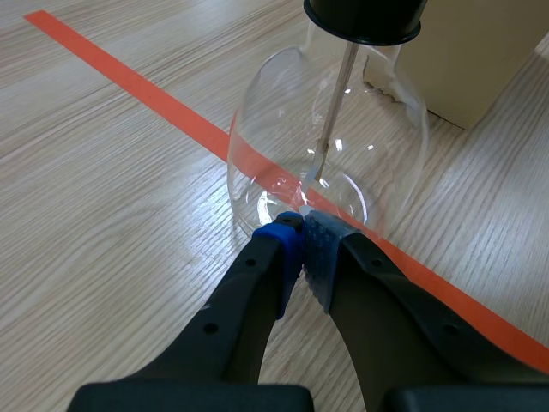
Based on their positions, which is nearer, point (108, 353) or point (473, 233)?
point (108, 353)

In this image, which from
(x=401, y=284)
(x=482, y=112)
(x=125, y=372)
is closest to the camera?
(x=401, y=284)

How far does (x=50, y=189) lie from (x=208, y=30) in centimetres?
20.3

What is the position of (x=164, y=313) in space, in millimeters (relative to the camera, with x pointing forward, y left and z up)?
(165, 55, -49)

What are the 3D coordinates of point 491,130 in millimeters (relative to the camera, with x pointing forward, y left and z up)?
(265, -171, 65)

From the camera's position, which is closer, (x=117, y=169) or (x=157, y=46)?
(x=117, y=169)

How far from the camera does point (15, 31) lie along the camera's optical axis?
0.288m

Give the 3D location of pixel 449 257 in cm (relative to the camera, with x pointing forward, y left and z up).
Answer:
(19.6, -10.1, -2.6)

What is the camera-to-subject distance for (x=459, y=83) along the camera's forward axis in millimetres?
243

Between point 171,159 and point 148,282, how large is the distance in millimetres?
85

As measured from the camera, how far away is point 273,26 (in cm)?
32.2

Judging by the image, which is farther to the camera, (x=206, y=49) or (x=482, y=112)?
(x=206, y=49)

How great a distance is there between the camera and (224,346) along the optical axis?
0.063 m

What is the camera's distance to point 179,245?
0.610ft

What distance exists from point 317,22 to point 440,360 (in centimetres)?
9.9

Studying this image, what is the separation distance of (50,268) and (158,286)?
2.25 inches

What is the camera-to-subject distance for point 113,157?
21.7cm

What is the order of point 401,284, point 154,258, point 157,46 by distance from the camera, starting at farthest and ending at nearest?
1. point 157,46
2. point 154,258
3. point 401,284

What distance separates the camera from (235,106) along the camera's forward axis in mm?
253

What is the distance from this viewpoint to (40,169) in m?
0.207

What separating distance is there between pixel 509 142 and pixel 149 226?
26.8cm

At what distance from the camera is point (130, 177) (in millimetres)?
209

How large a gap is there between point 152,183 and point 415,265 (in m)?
0.164
